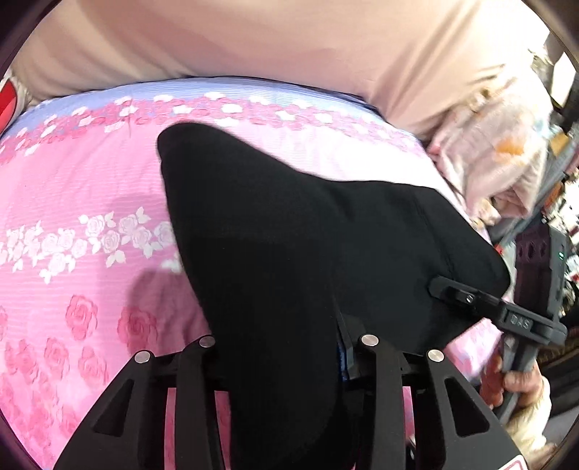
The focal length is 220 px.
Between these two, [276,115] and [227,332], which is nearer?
[227,332]

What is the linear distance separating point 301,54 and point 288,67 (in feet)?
0.16

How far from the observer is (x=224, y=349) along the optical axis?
72 millimetres

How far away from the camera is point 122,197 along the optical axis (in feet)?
0.61

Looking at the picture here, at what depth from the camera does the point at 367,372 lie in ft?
0.22

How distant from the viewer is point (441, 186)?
513mm

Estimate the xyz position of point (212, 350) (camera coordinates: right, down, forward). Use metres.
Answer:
(-0.030, 0.041, 0.075)

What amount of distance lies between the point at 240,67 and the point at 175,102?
16.2 cm

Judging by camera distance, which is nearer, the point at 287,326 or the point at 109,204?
the point at 287,326

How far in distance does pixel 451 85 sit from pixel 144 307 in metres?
0.78

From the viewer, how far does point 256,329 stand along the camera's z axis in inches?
3.03

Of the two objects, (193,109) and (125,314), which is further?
(193,109)

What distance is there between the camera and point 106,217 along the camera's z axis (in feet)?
0.56

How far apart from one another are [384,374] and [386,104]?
670mm

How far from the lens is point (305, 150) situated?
1.108ft

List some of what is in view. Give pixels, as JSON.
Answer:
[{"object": "black pants", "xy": [290, 231]}, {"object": "beige curtain", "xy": [253, 40]}, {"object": "pink rose-print bed sheet", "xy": [72, 203]}]

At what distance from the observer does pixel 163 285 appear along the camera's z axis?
163mm

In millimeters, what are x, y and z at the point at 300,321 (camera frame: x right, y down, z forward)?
(4, 30, 82)
